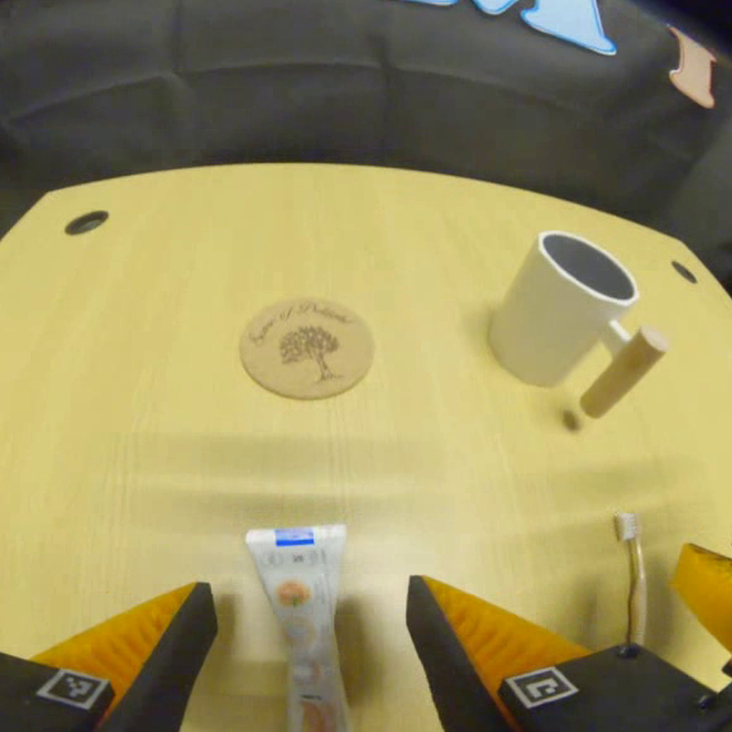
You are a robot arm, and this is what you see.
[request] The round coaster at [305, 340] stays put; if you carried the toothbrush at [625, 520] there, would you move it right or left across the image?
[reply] left
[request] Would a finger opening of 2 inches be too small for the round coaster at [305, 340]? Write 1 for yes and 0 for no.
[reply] 1
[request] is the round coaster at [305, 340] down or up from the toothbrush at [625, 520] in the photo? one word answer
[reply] up
